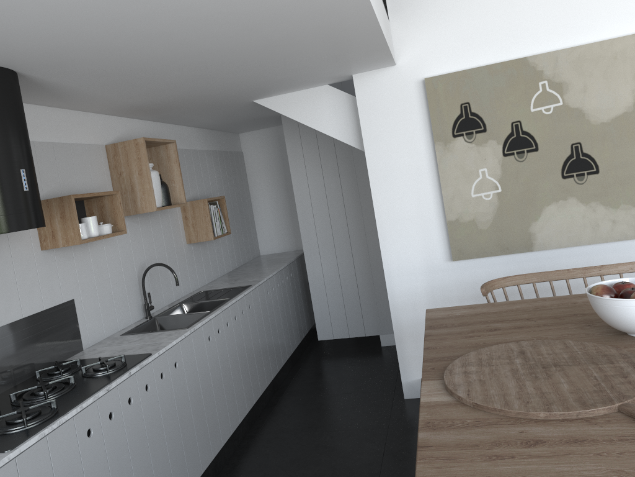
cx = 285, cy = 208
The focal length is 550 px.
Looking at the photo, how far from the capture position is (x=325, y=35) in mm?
2619

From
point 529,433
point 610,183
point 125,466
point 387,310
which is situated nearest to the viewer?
point 529,433

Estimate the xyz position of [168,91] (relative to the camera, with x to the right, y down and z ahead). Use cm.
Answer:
(-70, -71, 329)

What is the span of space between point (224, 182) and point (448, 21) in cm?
275

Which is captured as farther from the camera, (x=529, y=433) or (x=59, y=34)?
(x=59, y=34)

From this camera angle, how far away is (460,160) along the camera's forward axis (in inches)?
141

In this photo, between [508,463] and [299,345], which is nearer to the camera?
[508,463]

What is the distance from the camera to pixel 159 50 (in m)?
2.40

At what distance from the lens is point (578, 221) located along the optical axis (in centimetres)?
342

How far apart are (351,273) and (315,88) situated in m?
1.89

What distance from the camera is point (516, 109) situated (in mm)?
3460

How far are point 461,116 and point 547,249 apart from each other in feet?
3.31

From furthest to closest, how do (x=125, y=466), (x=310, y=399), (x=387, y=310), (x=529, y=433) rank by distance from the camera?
1. (x=387, y=310)
2. (x=310, y=399)
3. (x=125, y=466)
4. (x=529, y=433)

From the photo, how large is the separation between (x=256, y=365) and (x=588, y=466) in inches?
120

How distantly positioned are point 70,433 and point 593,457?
69.8 inches

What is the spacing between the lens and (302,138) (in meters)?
5.13

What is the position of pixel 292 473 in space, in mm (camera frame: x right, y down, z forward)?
(42, 1500, 3112)

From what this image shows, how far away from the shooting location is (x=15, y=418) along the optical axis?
207 centimetres

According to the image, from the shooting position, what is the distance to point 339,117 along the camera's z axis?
13.1 ft

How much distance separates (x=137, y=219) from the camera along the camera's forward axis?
12.7 feet

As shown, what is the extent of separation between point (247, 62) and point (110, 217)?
123 centimetres

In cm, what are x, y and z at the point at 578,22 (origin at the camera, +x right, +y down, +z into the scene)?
(180, -115, 338)
